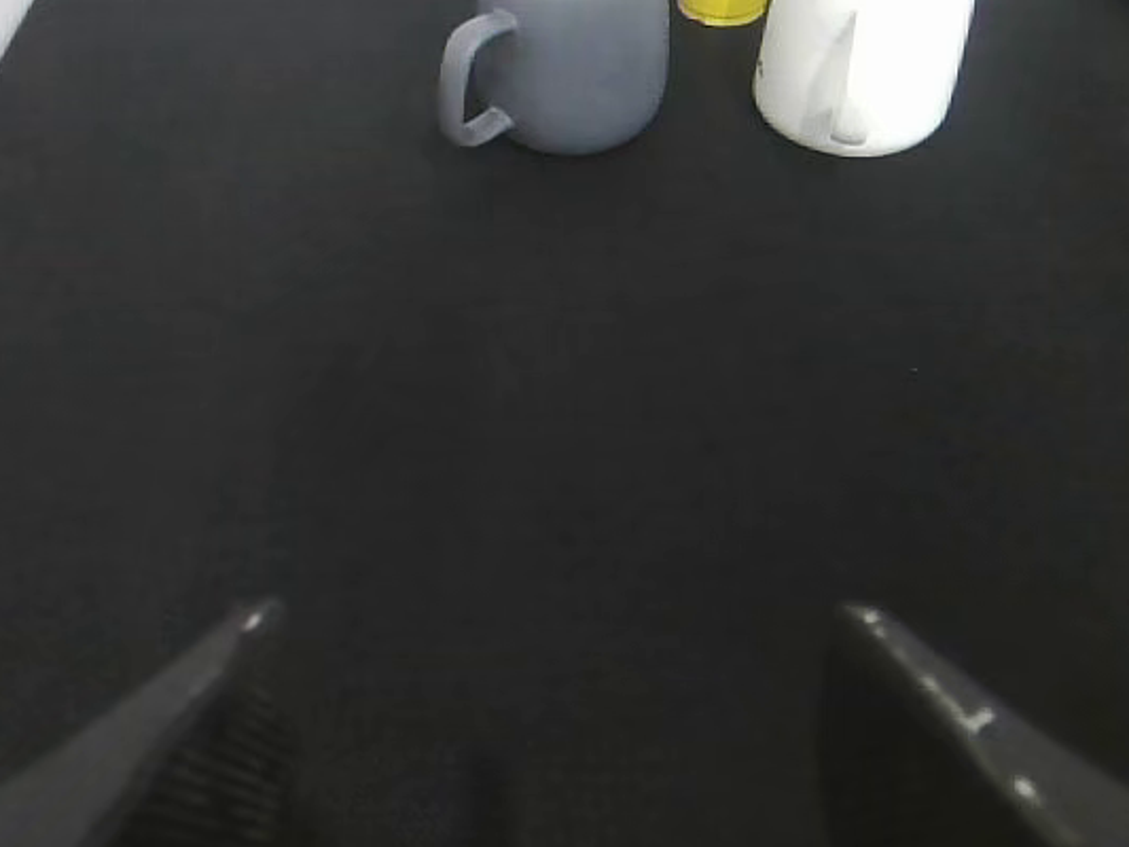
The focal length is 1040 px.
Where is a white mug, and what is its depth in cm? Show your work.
Position in the image: (873, 3)
Edge pixels: (769, 9), (963, 53)
Apparent size = √((963 − 769)² + (53 − 9)²) = 199 px
Real size ≈ 8.6 cm
Depth = focal length × real size / apparent size = 1040 × 8.6 / 199 = 44.9 cm
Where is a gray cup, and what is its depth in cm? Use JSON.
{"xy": [566, 39], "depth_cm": 44.1}
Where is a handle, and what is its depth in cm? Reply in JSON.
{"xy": [477, 32], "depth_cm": 43.5}
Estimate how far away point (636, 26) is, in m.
0.45
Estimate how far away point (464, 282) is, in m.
0.43
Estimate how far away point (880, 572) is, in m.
0.33
